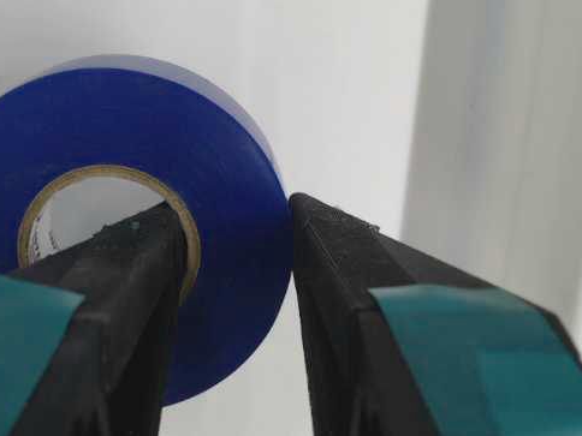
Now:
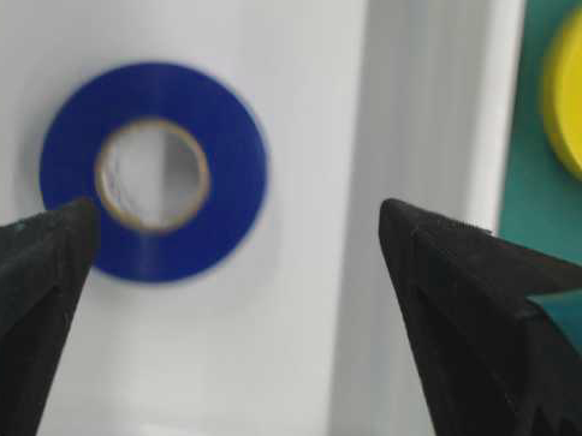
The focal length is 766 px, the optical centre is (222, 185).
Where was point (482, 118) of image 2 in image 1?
out of view
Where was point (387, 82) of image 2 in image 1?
[458, 88]
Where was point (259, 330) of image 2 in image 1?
[281, 399]
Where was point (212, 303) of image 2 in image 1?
hidden
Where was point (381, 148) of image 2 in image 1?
[447, 173]
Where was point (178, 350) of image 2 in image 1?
[179, 420]
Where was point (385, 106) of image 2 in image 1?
[454, 119]
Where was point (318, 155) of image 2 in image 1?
[363, 181]
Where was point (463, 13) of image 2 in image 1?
[578, 3]
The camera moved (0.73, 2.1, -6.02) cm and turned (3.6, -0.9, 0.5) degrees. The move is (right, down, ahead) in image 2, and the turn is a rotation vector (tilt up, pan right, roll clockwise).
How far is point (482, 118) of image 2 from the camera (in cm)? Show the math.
In image 1: out of view, so can't triangulate
Depth by eye ~ 21.2 cm
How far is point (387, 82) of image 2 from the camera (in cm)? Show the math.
In image 1: (458, 88)
Lens distortion: small
Corrected for the turn = (458, 88) rotated by (-3.6, 0.9, -0.5) degrees = (469, 134)
Parallax in x = 469 - 387 = 82 px
Pixels from centre = 469 - 222 = 247 px
Depth = (focal length * move right - pixels from centre * move ahead) / parallax = (766 * 0.73 - 247 * (-6.02)) / 82 = (559.18 - (-1486.94)) / 82 = 2046.12 / 82 = 25.0 cm
